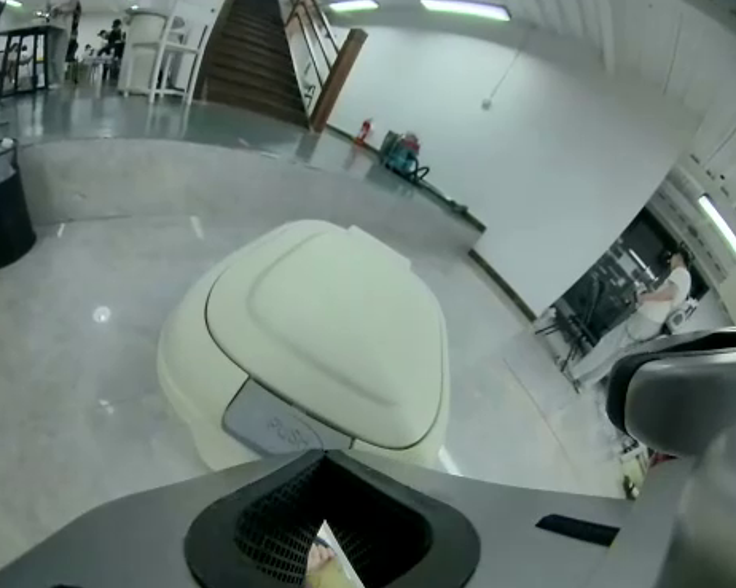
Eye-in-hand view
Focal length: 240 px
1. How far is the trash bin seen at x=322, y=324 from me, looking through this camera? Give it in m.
0.153m.
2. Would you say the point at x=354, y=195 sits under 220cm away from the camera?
Yes.
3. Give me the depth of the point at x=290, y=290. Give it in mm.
161mm.
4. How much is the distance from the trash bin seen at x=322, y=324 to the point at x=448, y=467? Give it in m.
0.718m.
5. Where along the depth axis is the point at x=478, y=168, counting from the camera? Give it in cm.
270.7cm.
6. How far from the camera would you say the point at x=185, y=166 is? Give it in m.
0.668m.
